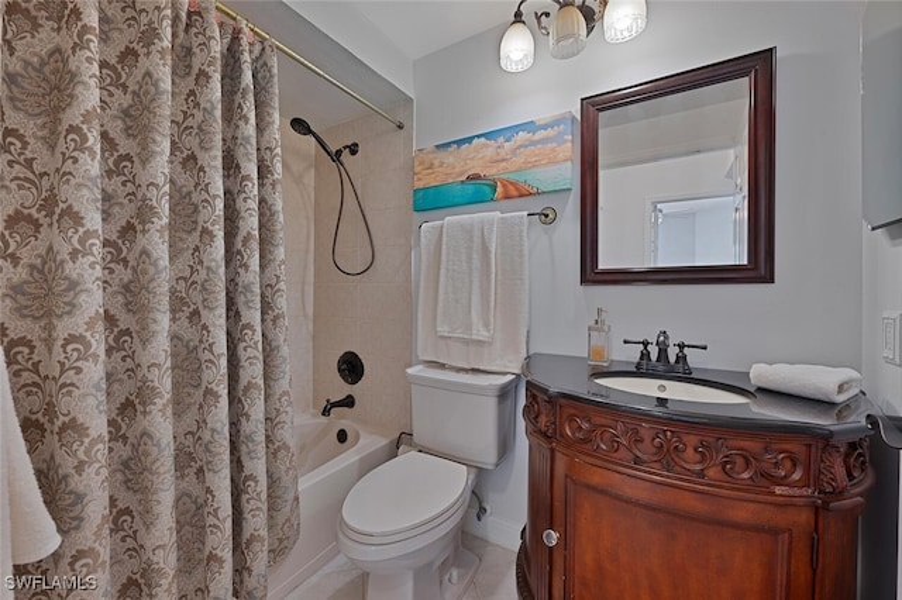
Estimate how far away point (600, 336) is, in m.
1.38
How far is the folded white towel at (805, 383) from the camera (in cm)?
91.5
